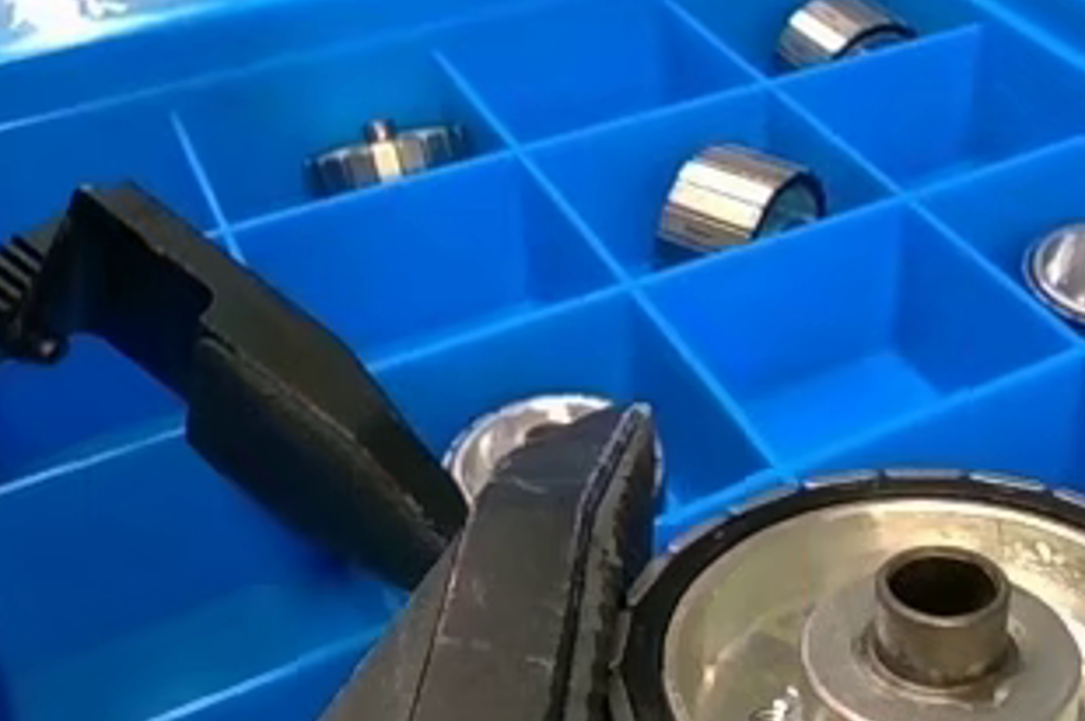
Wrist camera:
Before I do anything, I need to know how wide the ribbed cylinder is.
Roughly 2.7 cm.
